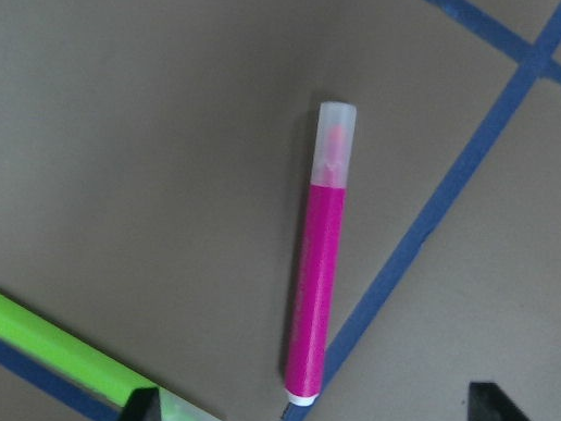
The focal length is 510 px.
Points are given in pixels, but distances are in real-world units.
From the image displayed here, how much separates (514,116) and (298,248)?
111 mm

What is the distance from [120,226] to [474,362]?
0.566 ft

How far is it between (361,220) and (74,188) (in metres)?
0.128

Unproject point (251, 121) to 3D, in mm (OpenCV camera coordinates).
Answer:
(-13, -39, 222)

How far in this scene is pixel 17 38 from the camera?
21.8cm

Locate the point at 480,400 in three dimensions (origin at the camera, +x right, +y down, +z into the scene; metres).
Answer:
(0.054, 0.051, 0.136)

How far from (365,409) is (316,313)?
2.19 inches

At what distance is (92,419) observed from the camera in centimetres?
23.3

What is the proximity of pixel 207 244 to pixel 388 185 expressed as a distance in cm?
8.5

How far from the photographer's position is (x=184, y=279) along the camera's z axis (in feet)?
0.746

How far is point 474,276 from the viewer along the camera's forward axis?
0.750 feet

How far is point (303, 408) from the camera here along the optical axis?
0.233 meters

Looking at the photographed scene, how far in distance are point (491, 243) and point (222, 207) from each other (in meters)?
0.122

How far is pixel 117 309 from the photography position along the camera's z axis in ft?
0.750

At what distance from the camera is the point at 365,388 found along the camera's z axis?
233mm

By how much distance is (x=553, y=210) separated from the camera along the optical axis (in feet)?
0.743

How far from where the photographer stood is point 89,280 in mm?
227

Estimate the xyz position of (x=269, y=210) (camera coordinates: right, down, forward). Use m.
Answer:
(-0.005, 0.000, 0.225)
